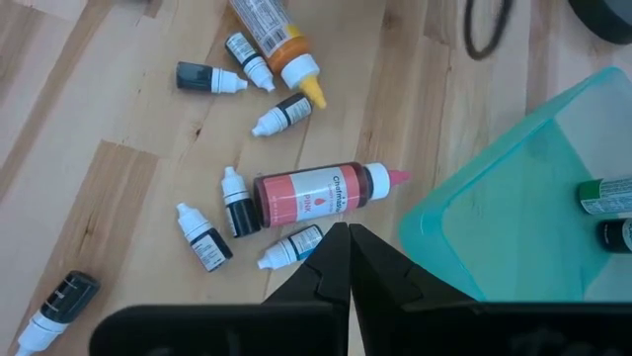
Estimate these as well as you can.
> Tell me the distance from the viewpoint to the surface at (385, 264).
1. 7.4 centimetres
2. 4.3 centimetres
1.
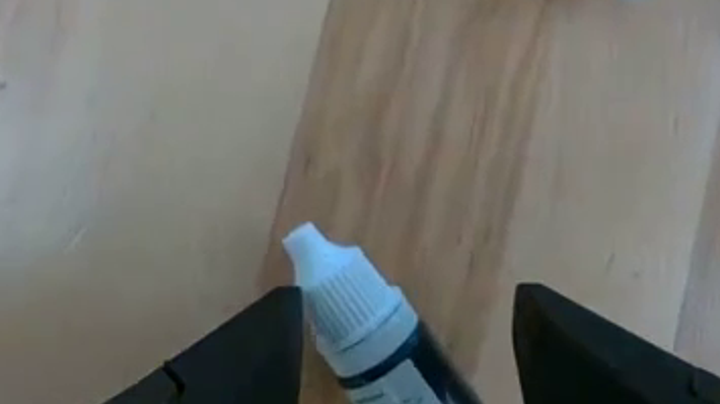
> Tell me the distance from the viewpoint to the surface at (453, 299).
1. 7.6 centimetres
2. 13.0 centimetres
2.
